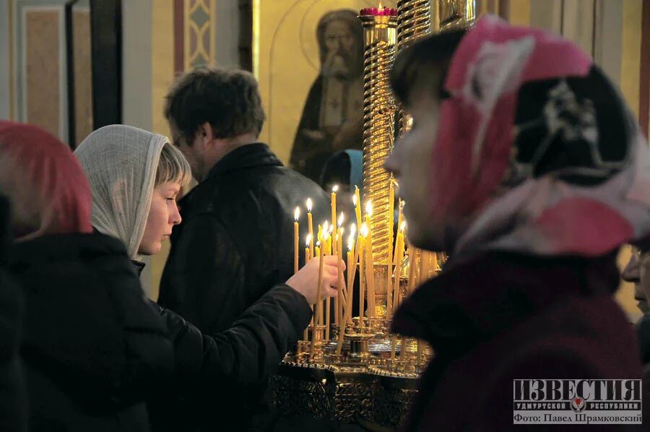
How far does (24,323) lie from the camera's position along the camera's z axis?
2.37 meters

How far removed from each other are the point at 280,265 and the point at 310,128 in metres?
4.98

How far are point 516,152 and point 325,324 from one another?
2.36m

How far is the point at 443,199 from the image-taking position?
1.68 metres

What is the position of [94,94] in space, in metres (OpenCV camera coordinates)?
(-1.17, -0.62, 8.96)

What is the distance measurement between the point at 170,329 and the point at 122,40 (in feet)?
19.4

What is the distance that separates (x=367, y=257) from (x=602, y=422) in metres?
2.02

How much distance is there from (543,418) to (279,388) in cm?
215

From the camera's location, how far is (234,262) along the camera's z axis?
395 centimetres

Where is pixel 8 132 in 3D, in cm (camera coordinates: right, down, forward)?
(-45, -12, 248)

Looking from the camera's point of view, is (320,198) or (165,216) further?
(320,198)

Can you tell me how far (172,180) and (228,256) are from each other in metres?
0.51

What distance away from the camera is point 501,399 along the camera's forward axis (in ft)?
5.10

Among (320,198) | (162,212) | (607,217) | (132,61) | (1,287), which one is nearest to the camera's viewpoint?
(607,217)

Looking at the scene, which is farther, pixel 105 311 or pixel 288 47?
pixel 288 47

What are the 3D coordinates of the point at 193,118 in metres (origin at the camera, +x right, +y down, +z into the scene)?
(-0.32, -0.24, 4.36)

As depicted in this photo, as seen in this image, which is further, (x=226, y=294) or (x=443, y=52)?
(x=226, y=294)

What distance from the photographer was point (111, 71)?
8.93 metres

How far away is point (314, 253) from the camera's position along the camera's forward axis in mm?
4021

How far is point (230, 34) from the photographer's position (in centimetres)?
893

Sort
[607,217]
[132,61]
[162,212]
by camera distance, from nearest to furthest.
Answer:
[607,217]
[162,212]
[132,61]

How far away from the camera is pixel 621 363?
1.58 meters

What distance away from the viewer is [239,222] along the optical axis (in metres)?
4.03
